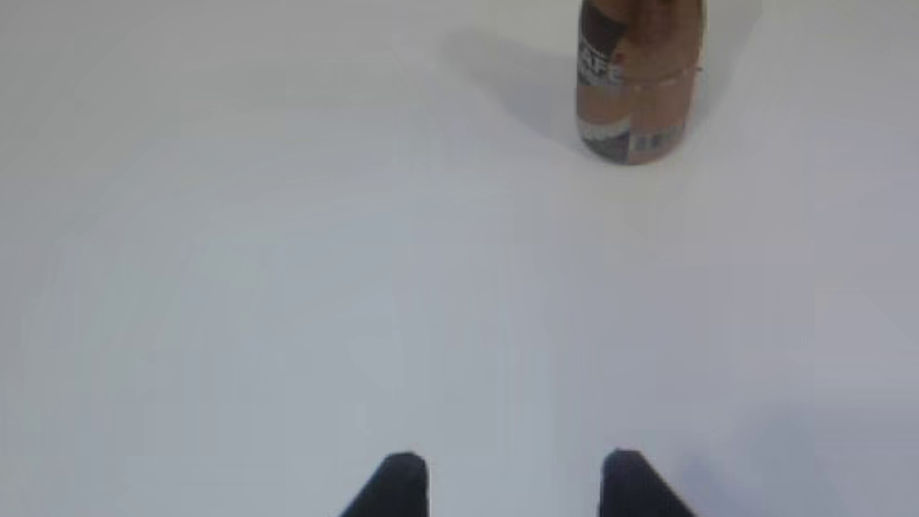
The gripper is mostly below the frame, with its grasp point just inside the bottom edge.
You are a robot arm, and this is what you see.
Tell me how to nudge the arm so it's aiming right at the bottle seen at <642, 5>. Answer: Right: 5.6 centimeters, up: 6.4 centimeters.
How much farther forward along the approach axis is the bottle seen at <642, 5> than the fingertips? Answer: 26.4 centimeters.
